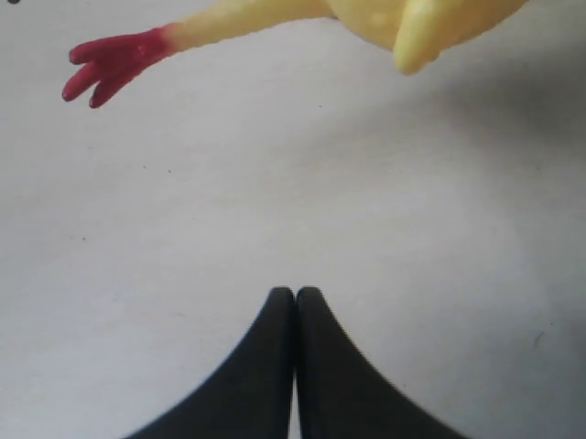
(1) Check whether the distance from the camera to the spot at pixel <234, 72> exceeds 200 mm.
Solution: yes
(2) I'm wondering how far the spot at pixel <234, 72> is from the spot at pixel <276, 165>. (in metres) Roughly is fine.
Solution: 0.08 m
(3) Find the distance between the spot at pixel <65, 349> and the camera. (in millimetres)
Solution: 227 mm
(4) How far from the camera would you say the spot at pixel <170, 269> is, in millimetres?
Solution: 243 mm
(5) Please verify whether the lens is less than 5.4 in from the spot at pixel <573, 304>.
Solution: no
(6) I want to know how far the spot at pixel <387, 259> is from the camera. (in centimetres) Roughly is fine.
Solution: 24 cm
